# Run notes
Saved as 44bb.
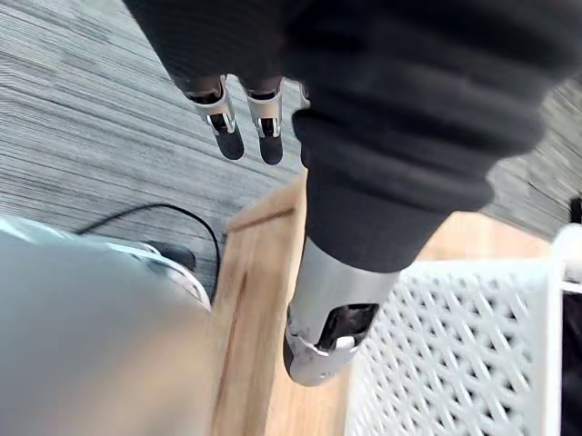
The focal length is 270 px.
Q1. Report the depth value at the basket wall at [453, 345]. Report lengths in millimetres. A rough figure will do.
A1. About 140 mm

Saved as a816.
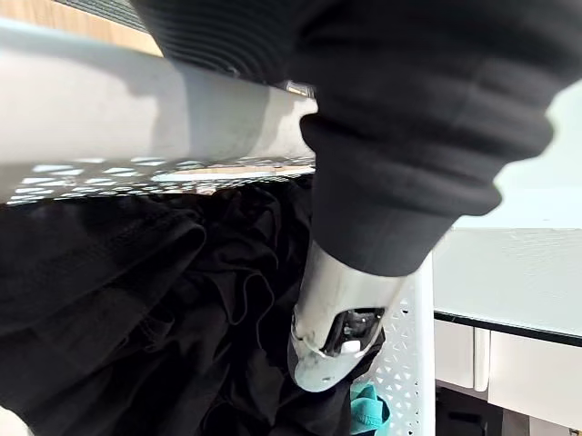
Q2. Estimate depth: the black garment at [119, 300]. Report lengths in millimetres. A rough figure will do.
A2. About 121 mm

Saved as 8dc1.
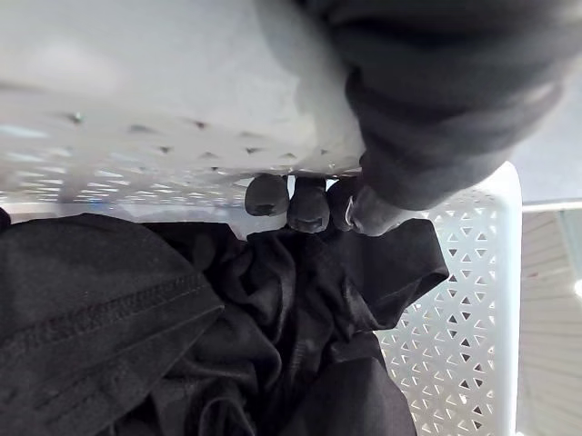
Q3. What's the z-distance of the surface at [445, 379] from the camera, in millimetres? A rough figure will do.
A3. About 195 mm

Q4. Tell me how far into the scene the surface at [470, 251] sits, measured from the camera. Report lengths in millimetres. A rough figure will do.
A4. About 179 mm

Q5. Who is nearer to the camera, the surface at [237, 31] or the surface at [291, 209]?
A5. The surface at [237, 31]

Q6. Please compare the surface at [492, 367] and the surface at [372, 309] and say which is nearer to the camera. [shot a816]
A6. The surface at [372, 309]

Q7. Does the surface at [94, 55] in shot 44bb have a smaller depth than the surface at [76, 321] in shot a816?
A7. Nope

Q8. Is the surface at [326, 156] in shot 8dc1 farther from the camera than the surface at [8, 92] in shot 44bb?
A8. Nope

